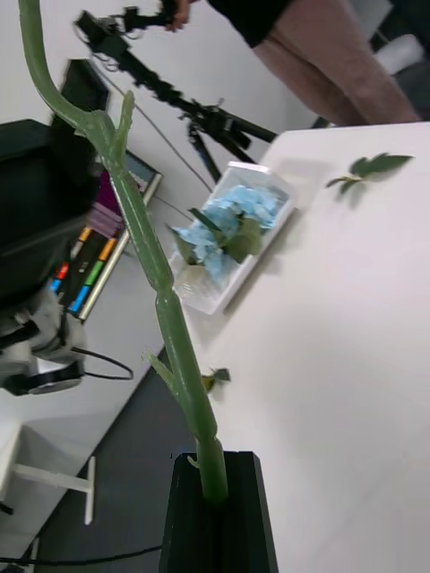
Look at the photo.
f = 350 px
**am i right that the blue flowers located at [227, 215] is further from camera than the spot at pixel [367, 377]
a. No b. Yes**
b

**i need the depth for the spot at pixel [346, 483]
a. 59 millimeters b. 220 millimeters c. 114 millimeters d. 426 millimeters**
d

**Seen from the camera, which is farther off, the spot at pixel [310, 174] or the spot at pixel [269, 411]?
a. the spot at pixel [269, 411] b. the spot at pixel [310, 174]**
b

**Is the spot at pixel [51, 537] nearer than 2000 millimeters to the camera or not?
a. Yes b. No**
b

